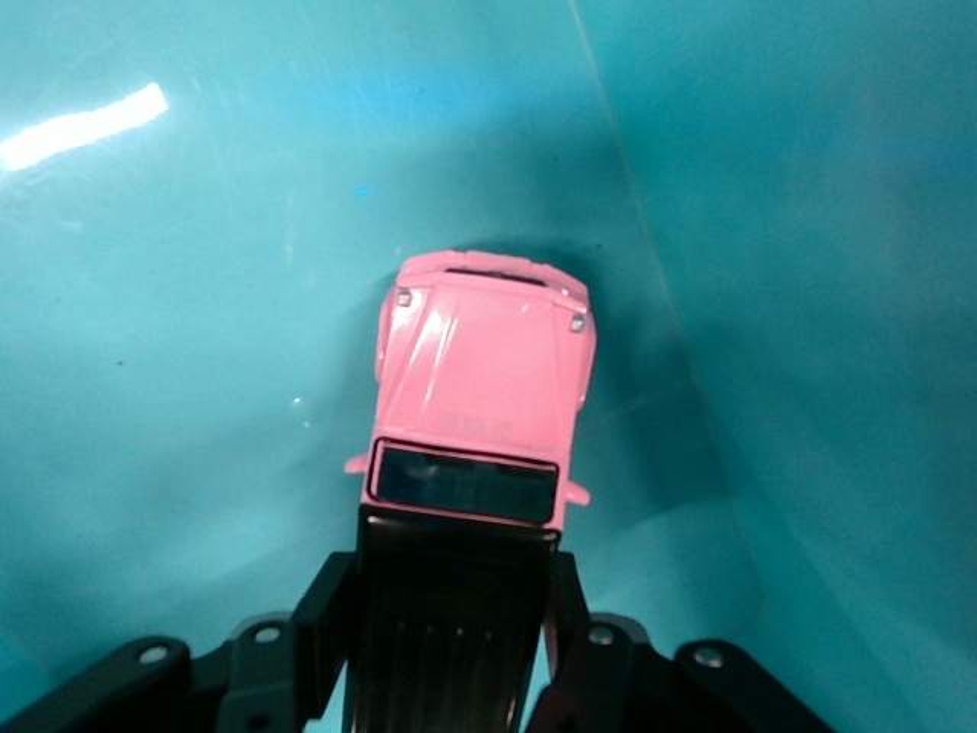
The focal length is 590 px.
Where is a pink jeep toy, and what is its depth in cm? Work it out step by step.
Location: (486, 342)
Opposite edges: (463, 514), (498, 256)
Size in the image = √((498 - 463)² + (514 - 256)²) = 260 px
Real size ≈ 6.4 cm
Distance = focal length · real size / size in the image = 590 · 6.4 / 260 = 14.5 cm
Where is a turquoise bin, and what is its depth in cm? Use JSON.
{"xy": [751, 168], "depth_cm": 11.6}
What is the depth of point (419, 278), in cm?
13.6
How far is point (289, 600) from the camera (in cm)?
18.7
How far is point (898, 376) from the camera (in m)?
0.105
